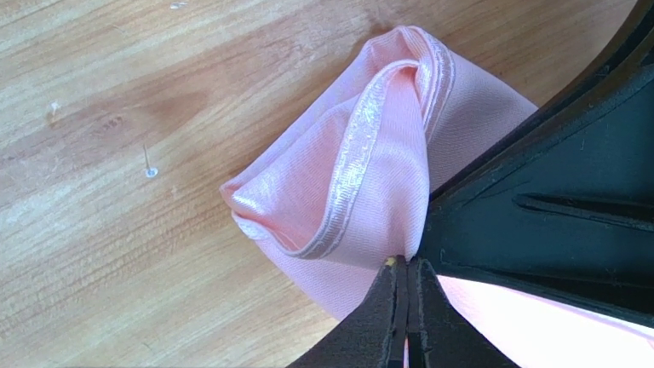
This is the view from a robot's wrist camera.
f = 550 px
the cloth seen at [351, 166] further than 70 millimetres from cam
Yes.
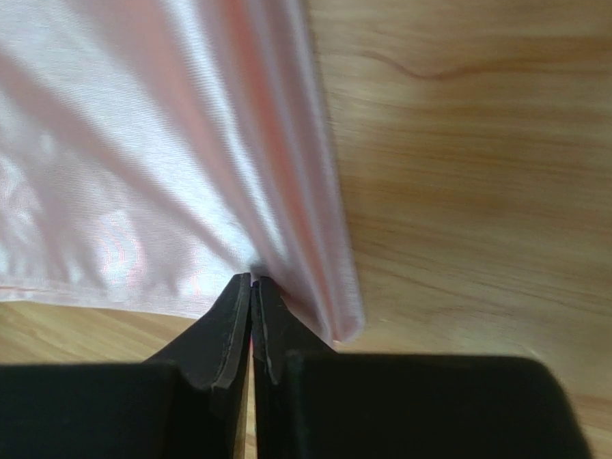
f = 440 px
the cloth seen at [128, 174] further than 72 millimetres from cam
Yes.
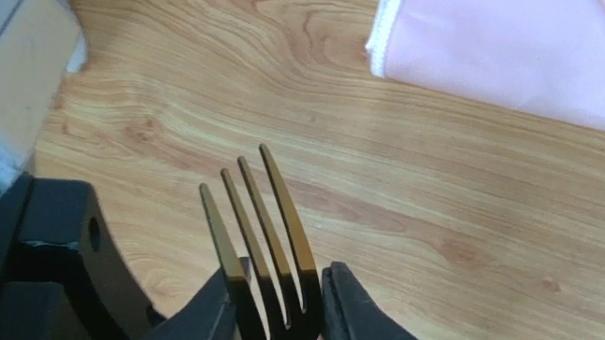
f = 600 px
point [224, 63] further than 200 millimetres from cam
Yes.
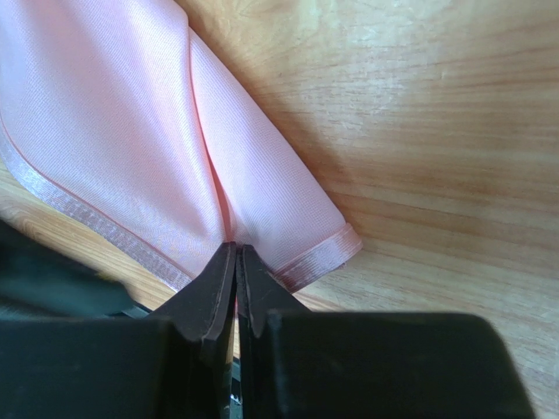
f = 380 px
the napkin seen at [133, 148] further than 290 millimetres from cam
No.
